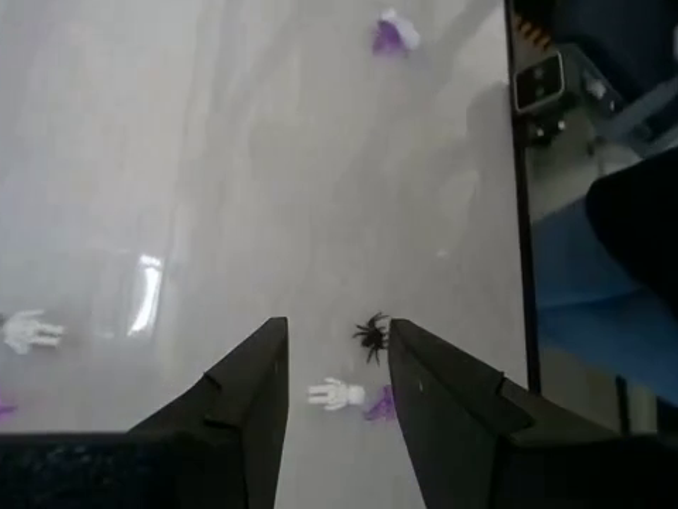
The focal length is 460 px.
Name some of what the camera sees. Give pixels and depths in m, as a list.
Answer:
- black spider (370, 332): 0.299 m

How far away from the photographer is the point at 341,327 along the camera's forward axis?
0.947 feet

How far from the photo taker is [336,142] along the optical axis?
1.032ft

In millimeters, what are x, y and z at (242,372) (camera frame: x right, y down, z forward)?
(-16, 20, 75)

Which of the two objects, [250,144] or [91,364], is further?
[250,144]

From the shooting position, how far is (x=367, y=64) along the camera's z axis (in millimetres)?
345

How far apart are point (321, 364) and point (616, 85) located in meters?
1.362

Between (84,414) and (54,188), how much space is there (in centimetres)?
11.0

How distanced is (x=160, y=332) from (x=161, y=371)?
1.9 cm

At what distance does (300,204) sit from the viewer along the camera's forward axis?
11.37 inches

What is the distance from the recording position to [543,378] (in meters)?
0.397

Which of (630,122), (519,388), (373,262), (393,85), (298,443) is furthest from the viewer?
(630,122)

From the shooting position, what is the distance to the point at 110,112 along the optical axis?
23.4 centimetres

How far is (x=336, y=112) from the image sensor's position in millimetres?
320

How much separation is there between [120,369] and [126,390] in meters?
0.011

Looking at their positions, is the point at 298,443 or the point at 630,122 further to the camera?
the point at 630,122

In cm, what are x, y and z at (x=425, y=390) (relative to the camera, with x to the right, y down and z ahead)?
(1.5, 2.4, 8.3)

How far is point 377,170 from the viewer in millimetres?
330
